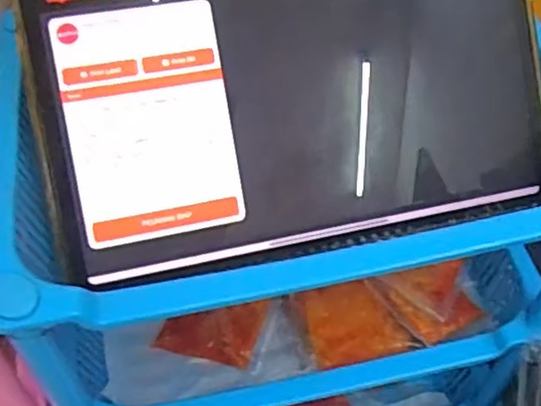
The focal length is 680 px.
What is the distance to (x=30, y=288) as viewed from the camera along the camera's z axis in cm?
28.0

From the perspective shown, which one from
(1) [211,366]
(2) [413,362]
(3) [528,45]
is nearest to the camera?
(3) [528,45]

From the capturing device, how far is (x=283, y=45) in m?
0.329

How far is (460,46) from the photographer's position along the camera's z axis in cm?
34.8

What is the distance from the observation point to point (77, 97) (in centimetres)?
31.6

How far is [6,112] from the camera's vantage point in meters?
0.338

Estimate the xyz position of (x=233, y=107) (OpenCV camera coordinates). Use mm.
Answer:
(-18, -46, 327)

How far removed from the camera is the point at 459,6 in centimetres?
34.4

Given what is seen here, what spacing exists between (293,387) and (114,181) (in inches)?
7.05

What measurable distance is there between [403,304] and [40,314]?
237 millimetres

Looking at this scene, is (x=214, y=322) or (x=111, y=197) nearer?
(x=111, y=197)

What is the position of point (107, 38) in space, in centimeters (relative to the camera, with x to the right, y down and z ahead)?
(-7.7, -7.8, 31.8)

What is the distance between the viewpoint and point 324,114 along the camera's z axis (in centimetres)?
34.1

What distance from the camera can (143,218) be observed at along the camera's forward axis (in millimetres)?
327

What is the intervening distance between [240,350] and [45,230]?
0.617 ft

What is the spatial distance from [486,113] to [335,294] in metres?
0.165

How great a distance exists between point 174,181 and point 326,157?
7.7cm

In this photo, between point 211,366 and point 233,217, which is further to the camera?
point 211,366

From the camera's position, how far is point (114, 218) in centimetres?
32.5

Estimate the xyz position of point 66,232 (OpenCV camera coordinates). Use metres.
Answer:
(-0.094, 0.013, 0.320)

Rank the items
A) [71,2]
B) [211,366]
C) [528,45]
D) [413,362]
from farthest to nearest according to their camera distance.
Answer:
[211,366] → [413,362] → [528,45] → [71,2]

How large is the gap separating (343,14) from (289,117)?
0.059 m
